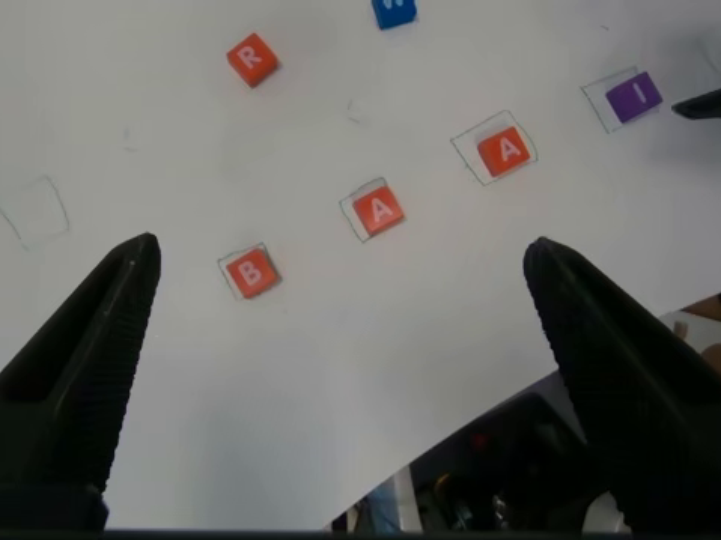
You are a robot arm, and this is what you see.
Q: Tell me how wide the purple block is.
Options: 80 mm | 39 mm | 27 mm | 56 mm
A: 39 mm
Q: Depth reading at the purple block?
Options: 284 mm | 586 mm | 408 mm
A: 408 mm
